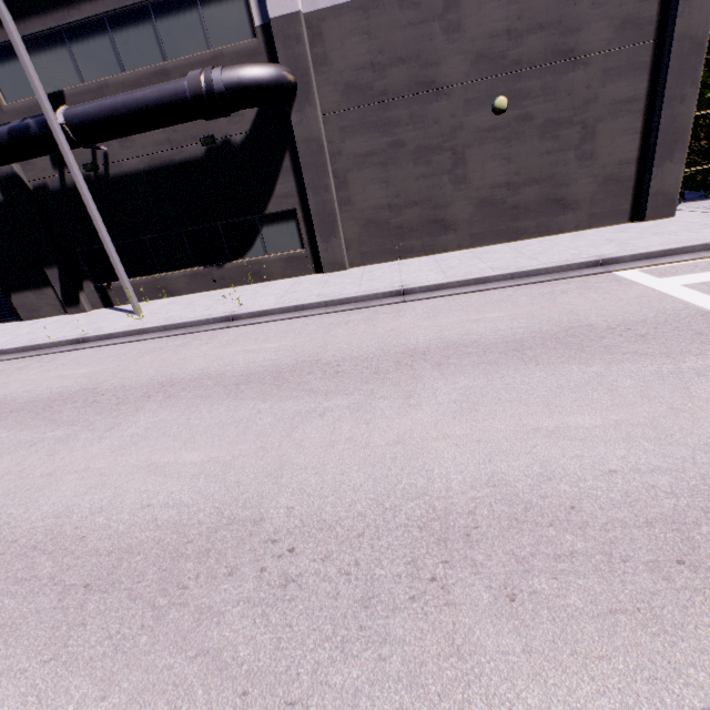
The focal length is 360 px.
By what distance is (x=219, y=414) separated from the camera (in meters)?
5.79

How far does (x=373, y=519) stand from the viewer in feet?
11.3

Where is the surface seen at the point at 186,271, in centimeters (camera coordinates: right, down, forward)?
(-661, -329, 1395)

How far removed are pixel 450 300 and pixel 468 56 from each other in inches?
302

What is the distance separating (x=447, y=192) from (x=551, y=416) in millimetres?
10017

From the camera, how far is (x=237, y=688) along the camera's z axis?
7.91ft

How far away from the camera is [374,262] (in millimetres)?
13281

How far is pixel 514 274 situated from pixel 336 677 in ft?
30.1

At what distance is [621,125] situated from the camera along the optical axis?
1095 cm

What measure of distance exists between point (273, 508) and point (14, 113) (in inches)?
655

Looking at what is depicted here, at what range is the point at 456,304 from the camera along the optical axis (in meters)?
8.55

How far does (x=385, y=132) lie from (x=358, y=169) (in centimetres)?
135

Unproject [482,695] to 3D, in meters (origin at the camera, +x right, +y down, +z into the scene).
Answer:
(0.77, 2.07, 2.16)

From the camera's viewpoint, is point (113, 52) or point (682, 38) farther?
point (113, 52)

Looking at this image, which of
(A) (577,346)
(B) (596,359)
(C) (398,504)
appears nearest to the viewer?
(C) (398,504)

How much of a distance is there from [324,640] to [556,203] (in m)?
13.8

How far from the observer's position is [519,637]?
7.85 ft

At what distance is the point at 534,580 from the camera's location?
8.84 ft

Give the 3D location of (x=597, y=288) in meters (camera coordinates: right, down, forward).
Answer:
(5.37, -1.46, 7.87)

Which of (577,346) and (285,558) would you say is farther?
(577,346)

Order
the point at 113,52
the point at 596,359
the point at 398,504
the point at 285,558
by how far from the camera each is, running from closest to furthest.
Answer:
the point at 285,558 → the point at 398,504 → the point at 596,359 → the point at 113,52

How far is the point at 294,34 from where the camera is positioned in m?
10.4
